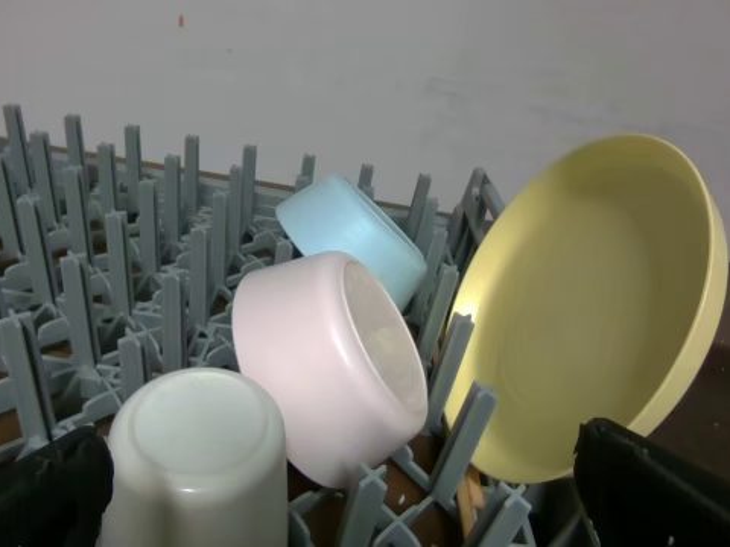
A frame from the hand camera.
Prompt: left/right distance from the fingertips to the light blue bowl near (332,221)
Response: 0.3 cm to the left

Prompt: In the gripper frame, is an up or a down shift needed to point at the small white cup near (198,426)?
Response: Down

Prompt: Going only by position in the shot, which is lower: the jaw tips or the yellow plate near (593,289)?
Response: The jaw tips

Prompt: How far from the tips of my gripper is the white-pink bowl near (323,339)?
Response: 11.3 cm

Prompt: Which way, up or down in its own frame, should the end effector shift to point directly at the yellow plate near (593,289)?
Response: Down

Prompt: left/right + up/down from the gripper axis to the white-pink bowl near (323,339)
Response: 0.6 cm to the left, then 4.4 cm down

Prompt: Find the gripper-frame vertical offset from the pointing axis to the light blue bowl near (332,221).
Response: 3.4 cm down

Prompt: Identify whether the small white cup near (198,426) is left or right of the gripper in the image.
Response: Left

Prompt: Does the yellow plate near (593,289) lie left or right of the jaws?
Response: Right

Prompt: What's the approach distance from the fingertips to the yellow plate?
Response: 15.7 cm

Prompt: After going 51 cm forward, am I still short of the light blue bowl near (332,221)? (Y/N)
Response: N

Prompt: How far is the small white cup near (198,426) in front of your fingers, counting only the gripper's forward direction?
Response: 5.6 cm

